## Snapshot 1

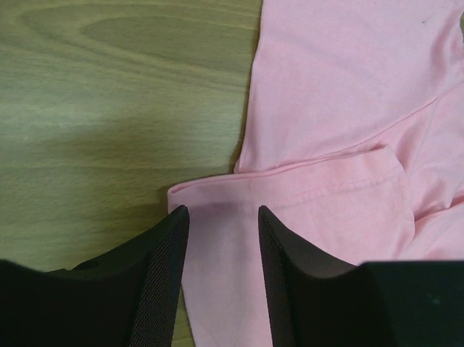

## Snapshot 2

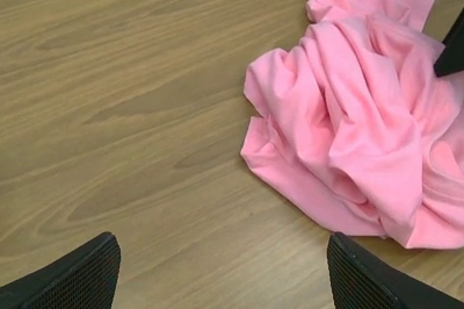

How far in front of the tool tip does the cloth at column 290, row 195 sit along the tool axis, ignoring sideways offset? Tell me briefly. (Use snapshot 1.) Roughly 0.9 in.
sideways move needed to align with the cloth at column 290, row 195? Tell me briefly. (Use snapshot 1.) It comes to 1.6 in right.
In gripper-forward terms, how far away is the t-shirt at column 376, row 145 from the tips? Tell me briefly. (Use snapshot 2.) 6.6 in forward.
